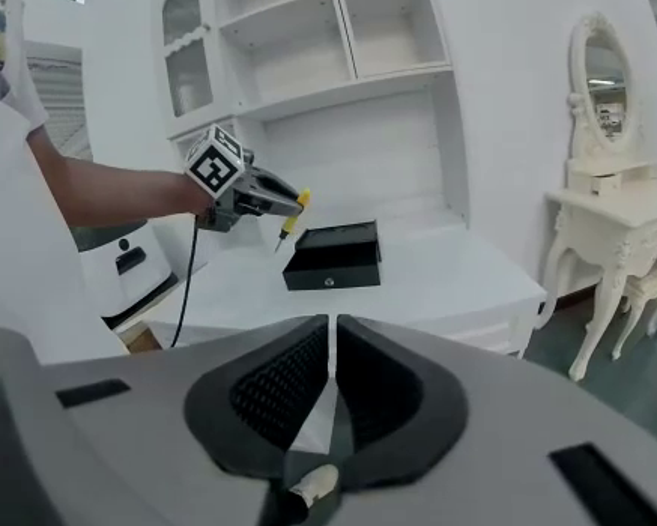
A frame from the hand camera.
Which object, the screwdriver or the spot at pixel (420, 105), has more distance to the camera? Answer: The spot at pixel (420, 105), I'd say.
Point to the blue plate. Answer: I don't see a blue plate.
Calculate the distance from the spot at pixel (292, 17) to the box near (333, 254). Answer: They're about 80.5cm apart.
Could you tell me how far apart the spot at pixel (459, 286) and the spot at pixel (287, 29) really are? Answer: Estimated: 99.2cm.
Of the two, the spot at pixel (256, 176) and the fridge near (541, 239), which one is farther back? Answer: There isn't a fridge in this view.
